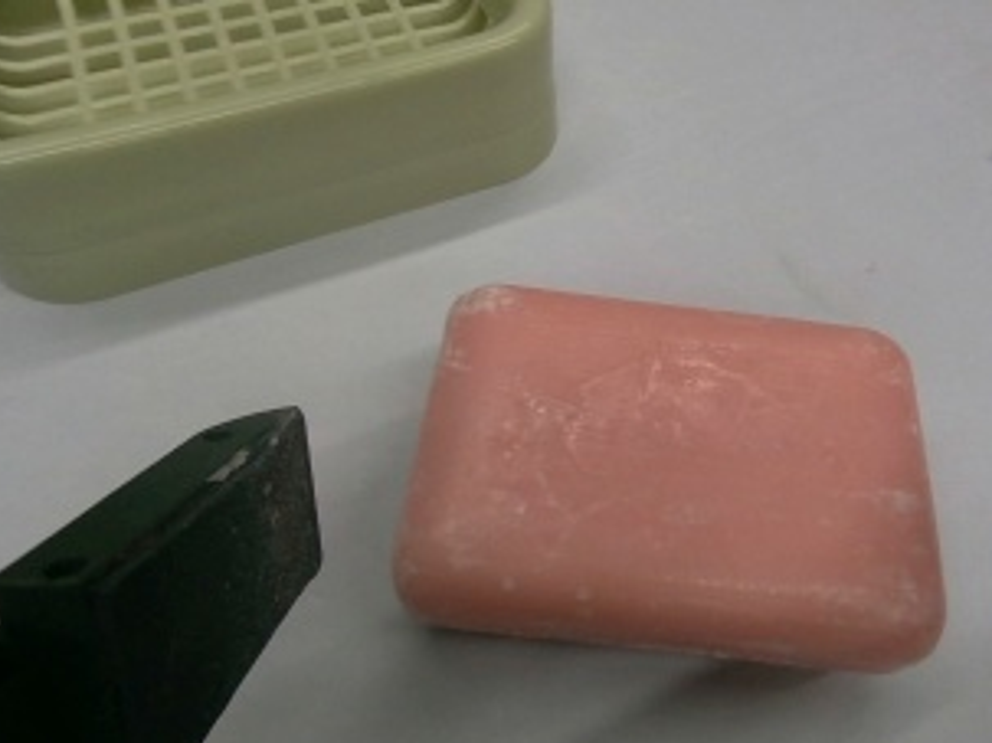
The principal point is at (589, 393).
Operator: Could you estimate the x, y, z coordinates of the pink soap bar relative to the camera? I'd like them in centimeters, and the axes are x right, y down, z forward.
Robot: 1.1, 1.4, 9.6
